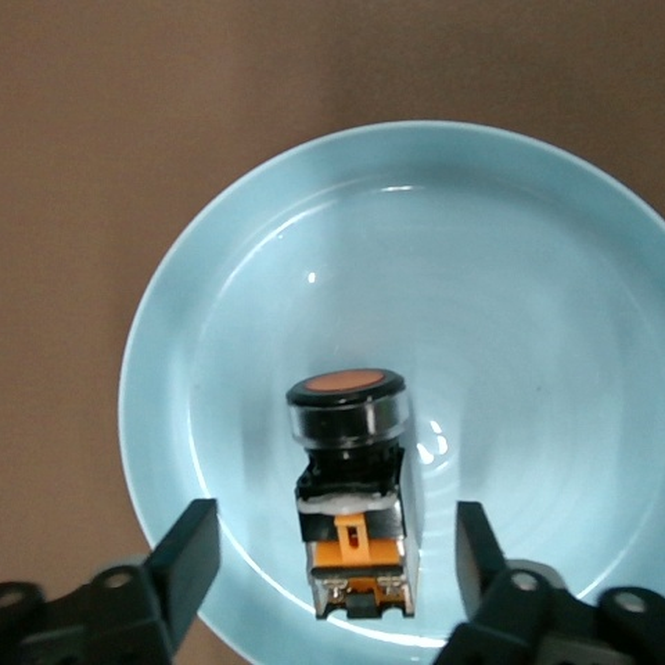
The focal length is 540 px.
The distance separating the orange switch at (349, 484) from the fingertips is 34 millimetres.
